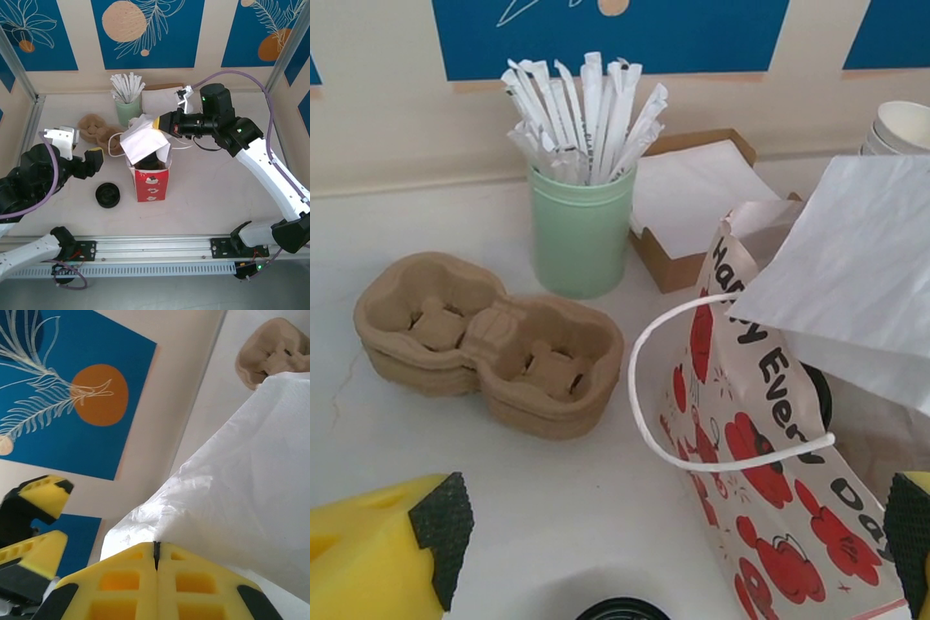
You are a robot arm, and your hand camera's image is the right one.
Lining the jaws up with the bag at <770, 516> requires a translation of 5.8 centimetres right and 16.6 centimetres down.
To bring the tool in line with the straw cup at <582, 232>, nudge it left.
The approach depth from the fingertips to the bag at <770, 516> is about 14.6 centimetres.
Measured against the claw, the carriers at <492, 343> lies left.
